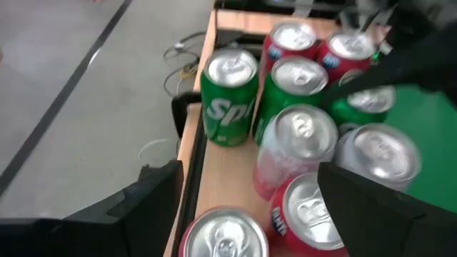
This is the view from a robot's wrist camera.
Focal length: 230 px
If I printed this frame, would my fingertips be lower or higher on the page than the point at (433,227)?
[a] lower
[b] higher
[b] higher
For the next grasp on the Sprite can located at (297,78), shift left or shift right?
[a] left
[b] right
[b] right
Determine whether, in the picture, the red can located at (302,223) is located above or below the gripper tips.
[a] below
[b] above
[a] below
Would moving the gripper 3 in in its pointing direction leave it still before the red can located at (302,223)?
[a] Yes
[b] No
[b] No
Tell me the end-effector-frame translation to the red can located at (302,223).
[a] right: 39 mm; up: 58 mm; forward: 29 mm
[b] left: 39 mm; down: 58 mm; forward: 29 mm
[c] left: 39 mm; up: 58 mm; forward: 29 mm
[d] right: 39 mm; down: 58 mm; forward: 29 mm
[d] right: 39 mm; down: 58 mm; forward: 29 mm
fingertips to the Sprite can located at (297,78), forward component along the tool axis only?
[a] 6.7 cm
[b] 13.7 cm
[b] 13.7 cm
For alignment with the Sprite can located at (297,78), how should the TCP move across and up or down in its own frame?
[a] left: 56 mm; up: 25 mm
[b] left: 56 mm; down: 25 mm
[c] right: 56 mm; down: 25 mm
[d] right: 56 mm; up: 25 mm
[d] right: 56 mm; up: 25 mm
